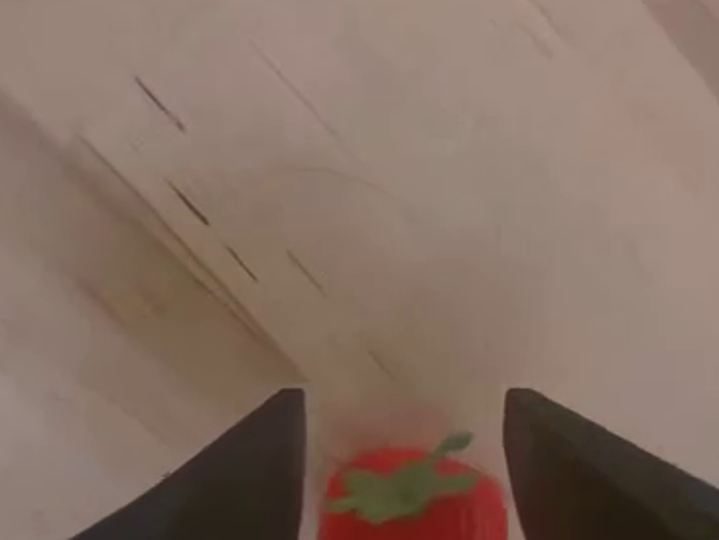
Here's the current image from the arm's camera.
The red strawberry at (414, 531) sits 2.3 centimetres from the gripper's fingertips.
